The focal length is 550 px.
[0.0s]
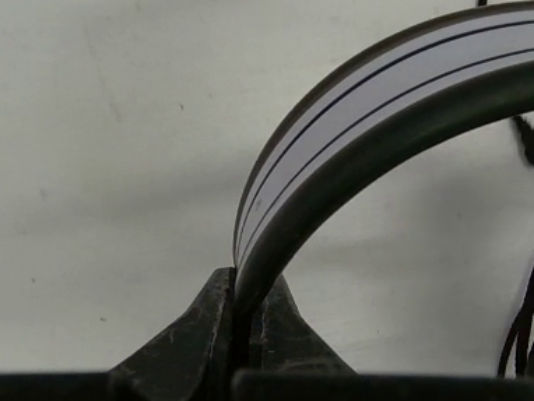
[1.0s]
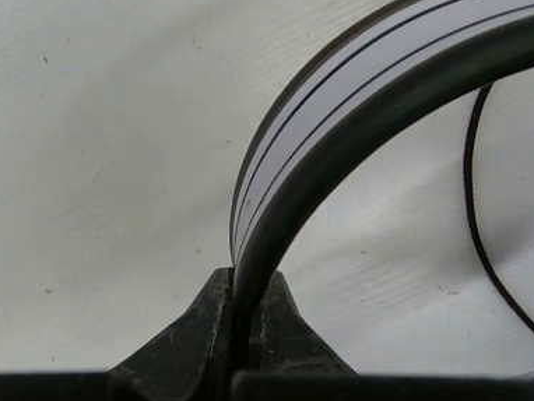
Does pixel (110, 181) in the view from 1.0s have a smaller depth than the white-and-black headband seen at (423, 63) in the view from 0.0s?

No

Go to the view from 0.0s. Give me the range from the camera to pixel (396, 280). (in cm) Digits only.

32.0

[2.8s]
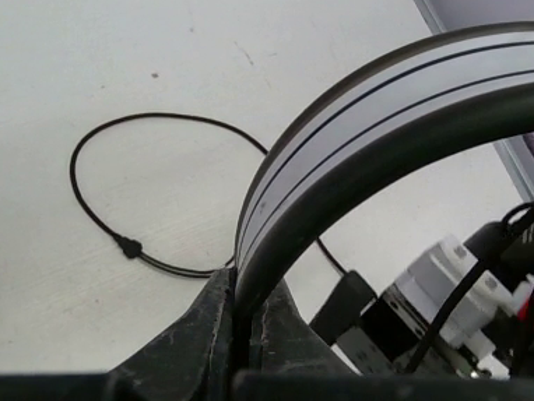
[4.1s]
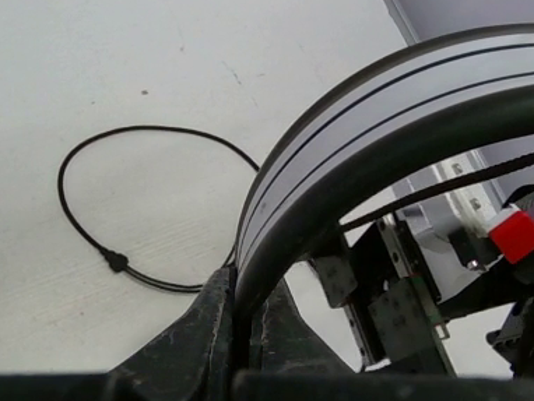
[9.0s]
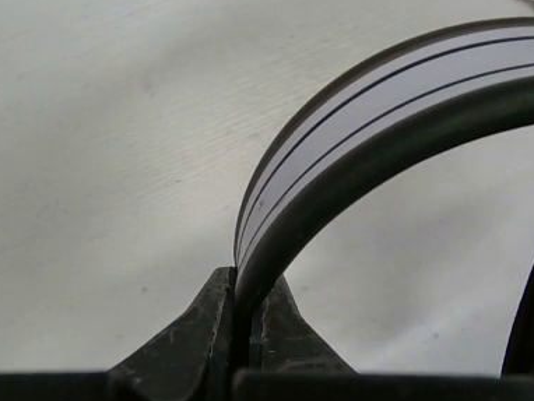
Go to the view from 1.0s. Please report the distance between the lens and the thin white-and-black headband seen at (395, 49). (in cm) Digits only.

10.6

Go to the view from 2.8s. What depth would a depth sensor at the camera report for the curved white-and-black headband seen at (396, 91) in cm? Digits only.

10.3

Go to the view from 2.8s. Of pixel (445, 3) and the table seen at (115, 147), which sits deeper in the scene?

pixel (445, 3)

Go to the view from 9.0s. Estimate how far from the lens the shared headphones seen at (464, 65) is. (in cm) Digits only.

10.1

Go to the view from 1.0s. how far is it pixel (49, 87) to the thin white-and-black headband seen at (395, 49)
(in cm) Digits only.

25.4

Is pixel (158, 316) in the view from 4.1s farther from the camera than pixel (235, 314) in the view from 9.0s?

Yes

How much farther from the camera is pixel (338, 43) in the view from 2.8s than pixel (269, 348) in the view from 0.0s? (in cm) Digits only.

59.0

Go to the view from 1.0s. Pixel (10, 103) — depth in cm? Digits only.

31.3

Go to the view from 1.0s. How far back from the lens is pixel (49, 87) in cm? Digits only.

31.0

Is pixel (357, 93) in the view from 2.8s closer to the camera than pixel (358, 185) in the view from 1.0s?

Yes

